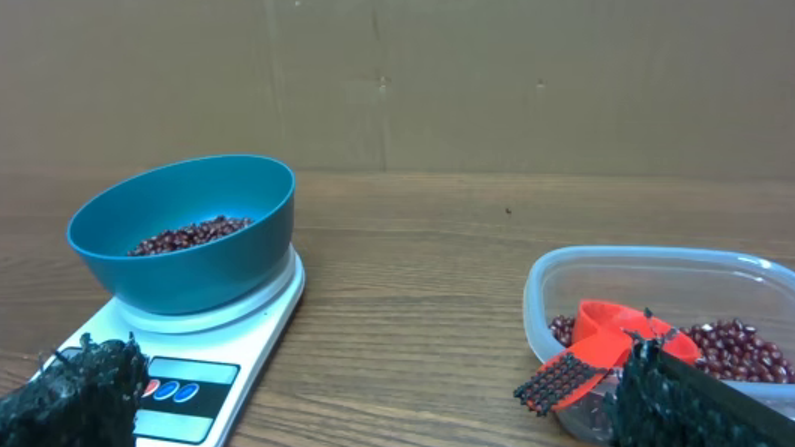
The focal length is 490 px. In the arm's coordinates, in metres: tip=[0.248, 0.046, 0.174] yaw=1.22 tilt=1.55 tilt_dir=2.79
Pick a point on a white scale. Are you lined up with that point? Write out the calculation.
White scale: pixel (206, 348)
Going straight down, the gripper lands: below the image
Offset right in the image ≈ -0.139 m
Offset up in the image ≈ 0.185 m
Image right, in the arm's axes = (cos(yaw), sin(yaw)) = (cos(1.22), sin(1.22)) = (0.344, 0.939)
Image up, in the arm's axes = (-sin(yaw), cos(yaw)) = (-0.939, 0.344)
Move = offset right × image right + offset up × image up = -0.139 × (0.344, 0.939) + 0.185 × (-0.939, 0.344) = (-0.222, -0.067) m
New position = tip + move = (0.248, 0.046) + (-0.222, -0.067) = (0.026, -0.021) m
Length of the move = √((-0.222)² + (-0.067)²) = 0.232 m
Lined up (within 0.02 m)? 0.232 ≥ 0.02, so no
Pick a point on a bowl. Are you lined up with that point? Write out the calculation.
Bowl: pixel (183, 281)
Going straight down, the gripper lands: below the image
Offset right in the image ≈ -0.142 m
Offset up in the image ≈ 0.188 m
Image right, in the arm's axes = (cos(yaw), sin(yaw)) = (cos(1.22), sin(1.22)) = (0.344, 0.939)
Image up, in the arm's axes = (-sin(yaw), cos(yaw)) = (-0.939, 0.344)
Move = offset right × image right + offset up × image up = -0.142 × (0.344, 0.939) + 0.188 × (-0.939, 0.344) = (-0.225, -0.069) m
New position = tip + move = (0.248, 0.046) + (-0.225, -0.069) = (0.023, -0.023) m
Length of the move = √((-0.225)² + (-0.069)²) = 0.235 m
Lined up (within 0.02 m)? 0.235 ≥ 0.02, so no
